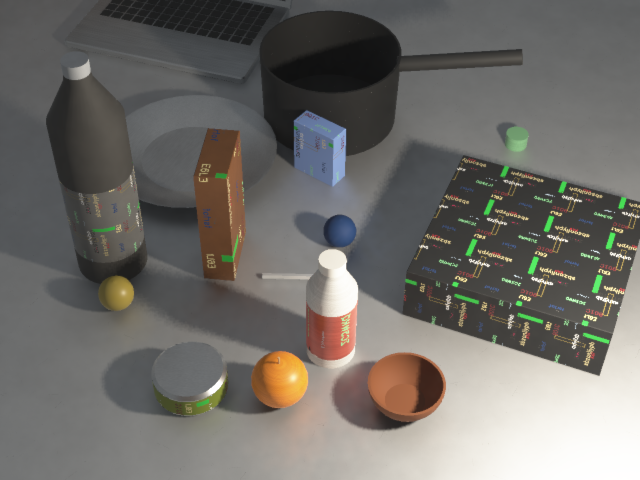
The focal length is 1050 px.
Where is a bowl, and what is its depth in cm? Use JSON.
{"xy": [406, 386], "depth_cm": 120.8}
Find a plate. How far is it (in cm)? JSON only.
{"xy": [180, 141], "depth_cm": 151.1}
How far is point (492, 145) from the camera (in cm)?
151.5
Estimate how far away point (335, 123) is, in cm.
144.9
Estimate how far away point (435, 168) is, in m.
1.480
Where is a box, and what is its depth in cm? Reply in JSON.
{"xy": [526, 263], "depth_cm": 124.4}
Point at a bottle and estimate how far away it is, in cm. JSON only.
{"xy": [331, 312], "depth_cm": 116.0}
